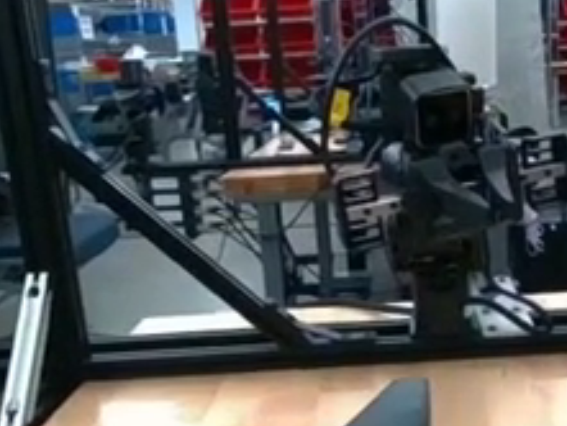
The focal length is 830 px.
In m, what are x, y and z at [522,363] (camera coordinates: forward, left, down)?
(0.738, -0.219, 0.137)

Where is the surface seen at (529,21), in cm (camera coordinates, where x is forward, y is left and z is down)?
(322.2, -96.6, -74.5)

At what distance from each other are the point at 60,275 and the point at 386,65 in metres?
0.366

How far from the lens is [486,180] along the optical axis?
579 millimetres

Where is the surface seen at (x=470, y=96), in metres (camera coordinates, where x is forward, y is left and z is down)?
(0.606, -0.138, -0.085)

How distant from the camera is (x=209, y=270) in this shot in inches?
31.04

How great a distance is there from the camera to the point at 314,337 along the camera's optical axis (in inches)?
31.06

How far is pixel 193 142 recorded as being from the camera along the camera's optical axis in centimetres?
271.3

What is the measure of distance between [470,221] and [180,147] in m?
2.262

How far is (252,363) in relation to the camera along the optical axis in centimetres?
80.2

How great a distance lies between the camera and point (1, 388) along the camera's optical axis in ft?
2.767

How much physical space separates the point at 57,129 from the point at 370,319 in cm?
34.2

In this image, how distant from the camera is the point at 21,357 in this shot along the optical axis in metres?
0.759

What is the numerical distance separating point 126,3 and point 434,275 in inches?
194.34

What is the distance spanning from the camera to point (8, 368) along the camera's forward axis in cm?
83.4

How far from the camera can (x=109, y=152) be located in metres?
2.403
